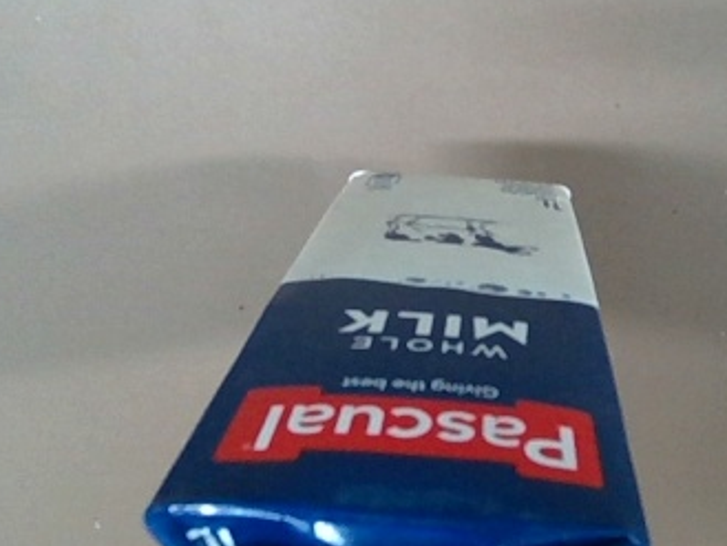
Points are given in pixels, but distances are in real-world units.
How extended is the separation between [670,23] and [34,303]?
0.337 m

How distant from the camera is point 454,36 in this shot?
15.00 inches

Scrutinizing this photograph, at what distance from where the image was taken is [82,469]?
48.0 centimetres

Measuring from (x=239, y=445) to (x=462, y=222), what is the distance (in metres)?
0.136

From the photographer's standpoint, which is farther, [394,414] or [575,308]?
[575,308]

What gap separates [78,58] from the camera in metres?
0.406

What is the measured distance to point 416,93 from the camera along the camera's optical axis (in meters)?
0.392

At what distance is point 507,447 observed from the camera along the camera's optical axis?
0.438 feet

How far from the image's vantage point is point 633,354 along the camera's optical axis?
42.1cm

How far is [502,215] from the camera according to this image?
10.35 inches

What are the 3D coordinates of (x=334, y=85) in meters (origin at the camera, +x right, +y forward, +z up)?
(-0.012, 0.395, 0.086)

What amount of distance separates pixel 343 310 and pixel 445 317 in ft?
0.072

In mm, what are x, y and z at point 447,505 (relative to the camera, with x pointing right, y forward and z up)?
(12, 121, -33)

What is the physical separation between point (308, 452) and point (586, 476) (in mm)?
42

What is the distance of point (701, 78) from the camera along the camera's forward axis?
1.223ft

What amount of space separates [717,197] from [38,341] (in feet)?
1.132

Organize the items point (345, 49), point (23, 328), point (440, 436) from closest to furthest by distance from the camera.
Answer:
point (440, 436) < point (345, 49) < point (23, 328)

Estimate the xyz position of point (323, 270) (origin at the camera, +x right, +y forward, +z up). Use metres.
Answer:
(-0.009, 0.208, 0.001)

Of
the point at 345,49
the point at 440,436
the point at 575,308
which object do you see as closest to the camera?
the point at 440,436

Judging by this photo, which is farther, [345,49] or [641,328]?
[641,328]

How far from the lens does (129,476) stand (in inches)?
18.81

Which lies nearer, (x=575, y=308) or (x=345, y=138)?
(x=575, y=308)

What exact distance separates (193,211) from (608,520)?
13.13 inches
